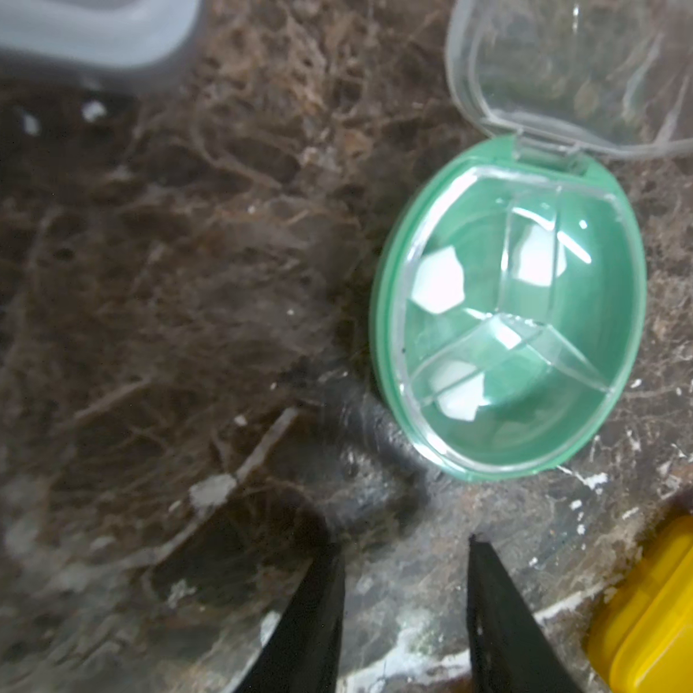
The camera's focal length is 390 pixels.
the yellow box at (688,629) left or right of hand	right
the yellow box at (688,629) offset from the jaw tips along pointing direction	0.018 meters
